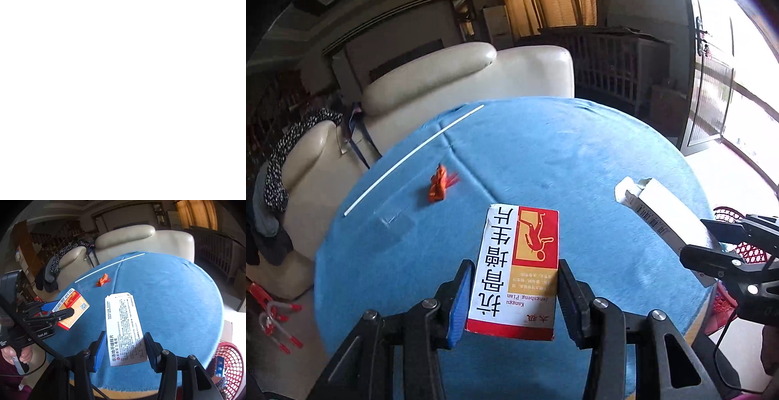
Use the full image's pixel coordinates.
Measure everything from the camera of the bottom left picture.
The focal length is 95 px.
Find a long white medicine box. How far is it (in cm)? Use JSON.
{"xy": [123, 327], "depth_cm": 12.2}
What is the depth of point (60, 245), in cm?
214.0
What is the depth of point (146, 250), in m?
0.659
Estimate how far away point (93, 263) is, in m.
0.802
